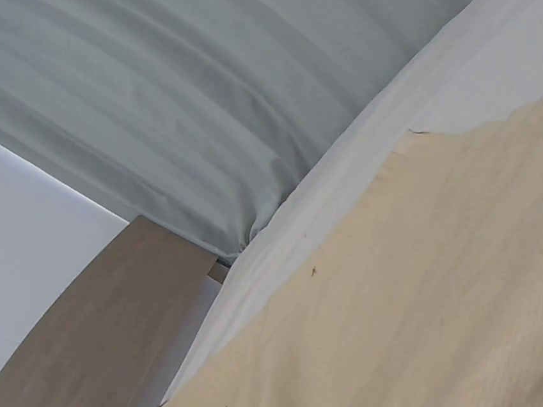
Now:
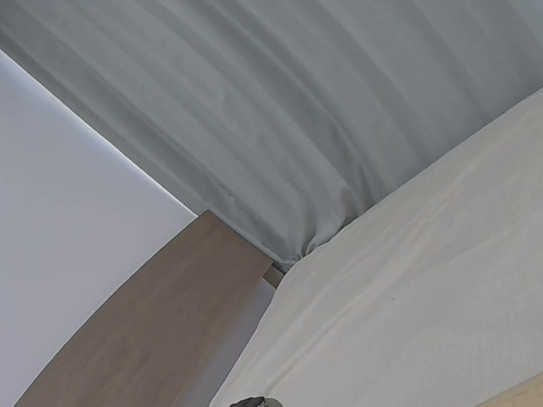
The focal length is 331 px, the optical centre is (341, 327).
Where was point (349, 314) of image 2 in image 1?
[266, 275]
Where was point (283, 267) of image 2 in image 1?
[228, 261]
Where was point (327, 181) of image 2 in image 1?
[254, 155]
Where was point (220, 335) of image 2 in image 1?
[165, 344]
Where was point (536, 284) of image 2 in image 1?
[469, 121]
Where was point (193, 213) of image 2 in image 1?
[125, 221]
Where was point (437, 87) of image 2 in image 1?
[351, 28]
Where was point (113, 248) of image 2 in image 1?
[42, 269]
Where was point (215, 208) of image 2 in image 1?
[146, 211]
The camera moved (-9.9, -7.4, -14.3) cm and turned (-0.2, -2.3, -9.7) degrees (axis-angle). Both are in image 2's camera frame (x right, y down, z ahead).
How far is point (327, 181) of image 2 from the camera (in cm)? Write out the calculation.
Match in image 1: (254, 155)
Lens distortion: too large to triangulate
Estimated depth ≈ 117.8 cm
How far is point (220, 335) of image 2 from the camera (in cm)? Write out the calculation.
Match in image 1: (165, 344)
Lens distortion: too large to triangulate
Estimated depth ≈ 119.7 cm
